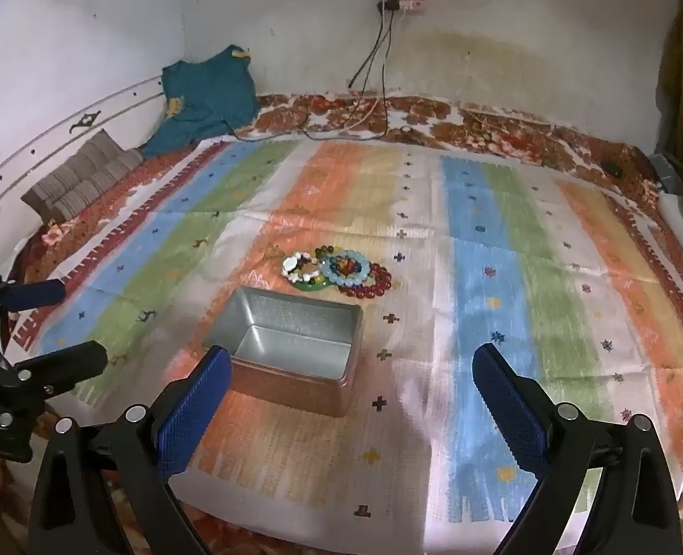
<question>Which is the far one, pixel (507,260) or pixel (440,180)?</question>
<answer>pixel (440,180)</answer>
<question>Can you tell how far pixel (526,396) is from the camera?</question>
<answer>around 7.3 centimeters</answer>
<question>How far is pixel (581,160) located from pixel (405,320)?</question>
<answer>around 91.7 centimeters</answer>
<question>Tell me the distance from the camera to pixel (581,160).</question>
<answer>around 72.1 centimeters</answer>
